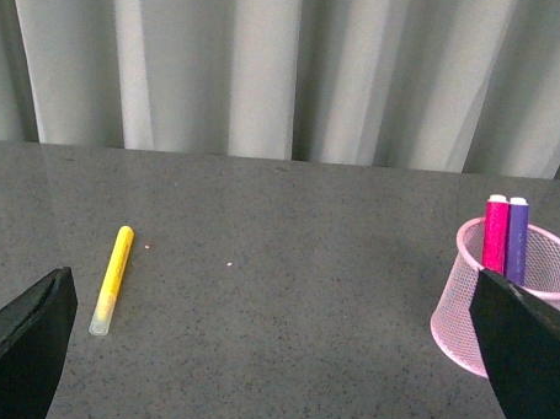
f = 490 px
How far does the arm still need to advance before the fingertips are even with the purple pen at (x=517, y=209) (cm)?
~22.1 cm
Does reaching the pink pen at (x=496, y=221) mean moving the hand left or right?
right
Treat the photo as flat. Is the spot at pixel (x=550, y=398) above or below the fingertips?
below
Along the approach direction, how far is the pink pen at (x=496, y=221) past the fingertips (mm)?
~214 mm
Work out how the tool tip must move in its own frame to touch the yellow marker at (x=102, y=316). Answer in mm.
left by 111 mm, then down by 234 mm, then forward by 227 mm
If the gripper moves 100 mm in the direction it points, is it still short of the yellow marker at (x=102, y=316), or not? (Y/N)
Y
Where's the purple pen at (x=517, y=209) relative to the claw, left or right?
right
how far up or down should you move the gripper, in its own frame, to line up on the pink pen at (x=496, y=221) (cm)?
down by 12.9 cm
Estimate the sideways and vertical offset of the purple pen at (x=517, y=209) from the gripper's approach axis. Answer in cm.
right by 20.6 cm, then down by 12.3 cm
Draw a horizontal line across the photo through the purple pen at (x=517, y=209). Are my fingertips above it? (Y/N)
N
